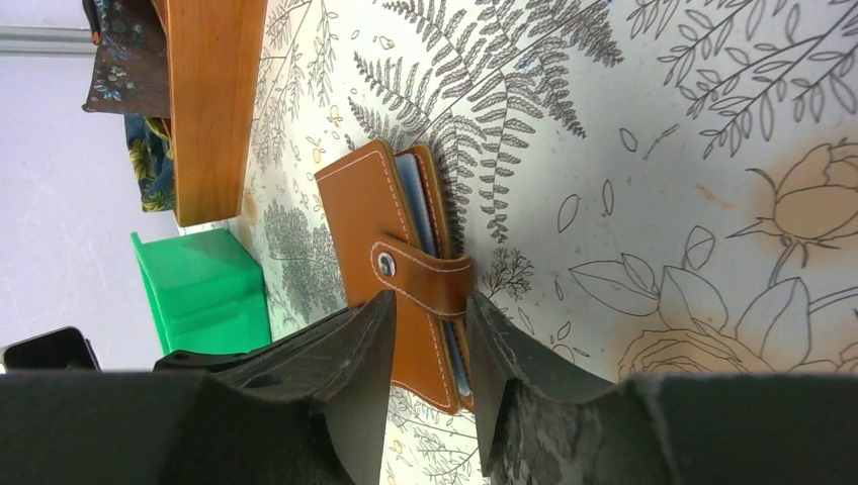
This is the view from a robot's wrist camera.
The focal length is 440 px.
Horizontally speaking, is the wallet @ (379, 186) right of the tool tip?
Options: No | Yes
No
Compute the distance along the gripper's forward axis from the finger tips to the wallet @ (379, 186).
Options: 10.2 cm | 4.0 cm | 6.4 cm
4.0 cm
